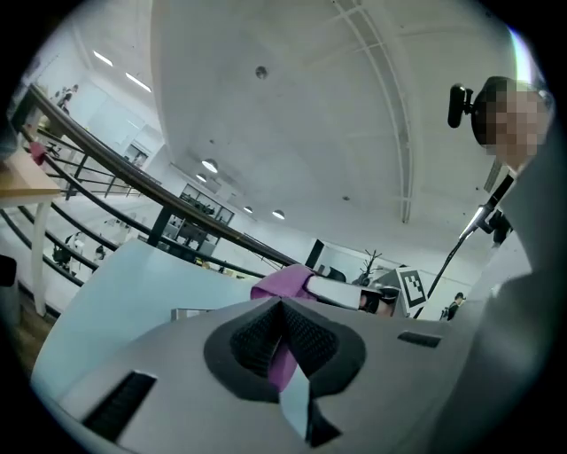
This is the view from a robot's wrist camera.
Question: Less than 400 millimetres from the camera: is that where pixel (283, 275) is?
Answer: Yes.

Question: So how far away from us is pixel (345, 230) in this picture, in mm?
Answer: About 4401 millimetres.

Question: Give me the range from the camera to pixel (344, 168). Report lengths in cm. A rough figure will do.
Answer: About 297 centimetres.

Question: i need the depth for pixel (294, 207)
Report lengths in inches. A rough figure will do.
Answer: About 205 inches.

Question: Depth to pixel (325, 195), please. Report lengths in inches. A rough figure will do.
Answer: About 166 inches.

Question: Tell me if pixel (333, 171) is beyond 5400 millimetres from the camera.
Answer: No.

